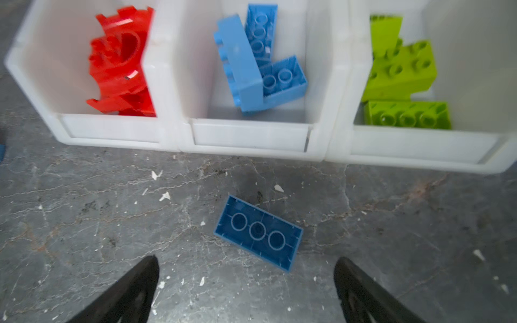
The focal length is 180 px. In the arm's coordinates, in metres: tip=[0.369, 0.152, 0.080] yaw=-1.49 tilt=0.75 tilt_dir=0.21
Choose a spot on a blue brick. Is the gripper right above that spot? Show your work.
Blue brick: at (248, 227)
Spot straight below the gripper: (252, 249)
Gap right in the image: about -0.003 m
Gap up in the image: about 0.015 m
Image right, in the arm's axes = (cos(yaw), sin(yaw)) = (cos(-1.49), sin(-1.49)) = (0.081, -0.997)
Image up, in the arm's axes = (-sin(yaw), cos(yaw)) = (0.997, 0.081)
Move = gap right * image right + gap up * image up = -0.003 * (0.081, -0.997) + 0.015 * (0.997, 0.081) = (0.015, 0.004) m
New position = tip + move = (0.369, 0.152) + (0.015, 0.004) = (0.384, 0.156) m
Distance to move = sqrt(0.015^2 + 0.004^2) = 0.016 m
Lined up (within 0.02 m)? 0.016 < 0.02, so yes
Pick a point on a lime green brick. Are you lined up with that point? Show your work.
Lime green brick: at (385, 25)
Spot straight below the gripper: (252, 249)
Gap right in the image: about 0.099 m
Gap up in the image: about 0.143 m
Image right, in the arm's axes = (cos(yaw), sin(yaw)) = (cos(-1.49), sin(-1.49)) = (0.081, -0.997)
Image up, in the arm's axes = (-sin(yaw), cos(yaw)) = (0.997, 0.081)
Move = gap right * image right + gap up * image up = 0.099 * (0.081, -0.997) + 0.143 * (0.997, 0.081) = (0.151, -0.087) m
New position = tip + move = (0.369, 0.152) + (0.151, -0.087) = (0.520, 0.065) m
Distance to move = sqrt(0.151^2 + (-0.087)^2) = 0.174 m
Lined up (within 0.02 m)? 0.174 >= 0.02, so no
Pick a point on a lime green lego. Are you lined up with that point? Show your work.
Lime green lego: at (395, 113)
Spot straight below the gripper: (252, 249)
Gap right in the image: about 0.128 m
Gap up in the image: about 0.104 m
Image right, in the arm's axes = (cos(yaw), sin(yaw)) = (cos(-1.49), sin(-1.49)) = (0.081, -0.997)
Image up, in the arm's axes = (-sin(yaw), cos(yaw)) = (0.997, 0.081)
Move = gap right * image right + gap up * image up = 0.128 * (0.081, -0.997) + 0.104 * (0.997, 0.081) = (0.114, -0.119) m
New position = tip + move = (0.369, 0.152) + (0.114, -0.119) = (0.483, 0.033) m
Distance to move = sqrt(0.114^2 + (-0.119)^2) = 0.165 m
Lined up (within 0.02 m)? 0.165 >= 0.02, so no
